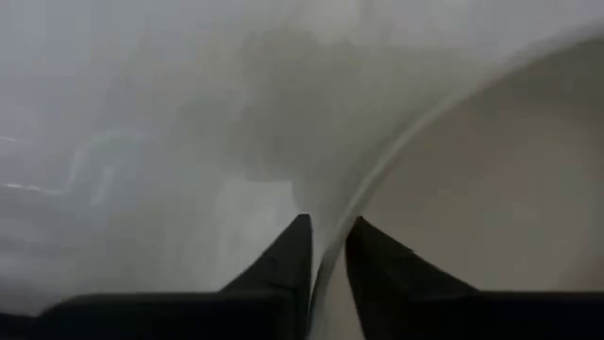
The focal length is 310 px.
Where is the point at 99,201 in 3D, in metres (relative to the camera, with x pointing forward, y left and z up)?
(0.145, 0.098, -0.014)

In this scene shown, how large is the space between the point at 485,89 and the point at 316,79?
83mm

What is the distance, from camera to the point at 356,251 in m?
0.084

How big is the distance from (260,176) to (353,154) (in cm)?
4.7

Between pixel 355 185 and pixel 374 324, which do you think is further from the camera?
pixel 355 185

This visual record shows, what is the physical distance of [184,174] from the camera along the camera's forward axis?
0.145 meters

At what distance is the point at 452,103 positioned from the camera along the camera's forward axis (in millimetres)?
148

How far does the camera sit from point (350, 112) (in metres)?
0.144

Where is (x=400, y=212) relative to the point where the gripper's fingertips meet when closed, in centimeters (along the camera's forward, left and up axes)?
(4.7, -3.9, -0.1)

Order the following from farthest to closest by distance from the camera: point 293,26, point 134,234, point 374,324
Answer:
point 134,234
point 293,26
point 374,324

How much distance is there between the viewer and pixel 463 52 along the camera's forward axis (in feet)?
0.461

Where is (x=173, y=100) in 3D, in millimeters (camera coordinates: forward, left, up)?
(134, 58, 32)

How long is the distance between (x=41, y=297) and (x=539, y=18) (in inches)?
11.10

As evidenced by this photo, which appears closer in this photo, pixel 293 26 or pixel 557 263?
pixel 293 26

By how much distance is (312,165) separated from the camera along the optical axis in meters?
0.151

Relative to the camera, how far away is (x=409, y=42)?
0.136 meters

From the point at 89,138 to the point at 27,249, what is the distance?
0.226ft

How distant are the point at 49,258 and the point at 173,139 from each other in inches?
3.58

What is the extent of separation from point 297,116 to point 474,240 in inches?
4.62

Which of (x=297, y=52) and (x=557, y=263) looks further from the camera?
(x=557, y=263)

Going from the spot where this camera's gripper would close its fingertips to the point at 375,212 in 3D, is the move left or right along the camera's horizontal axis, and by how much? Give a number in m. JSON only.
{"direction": "right", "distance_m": 0.025}

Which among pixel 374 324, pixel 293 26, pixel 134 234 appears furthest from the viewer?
pixel 134 234

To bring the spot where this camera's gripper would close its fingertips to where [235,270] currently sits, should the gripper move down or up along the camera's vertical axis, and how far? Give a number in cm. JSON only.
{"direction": "down", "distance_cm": 3.4}

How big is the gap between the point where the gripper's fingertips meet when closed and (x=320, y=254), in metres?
0.064

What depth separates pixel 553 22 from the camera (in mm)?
140

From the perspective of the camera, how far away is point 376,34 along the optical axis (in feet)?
0.439

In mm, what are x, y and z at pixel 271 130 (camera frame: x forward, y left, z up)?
(143, 15, 20)
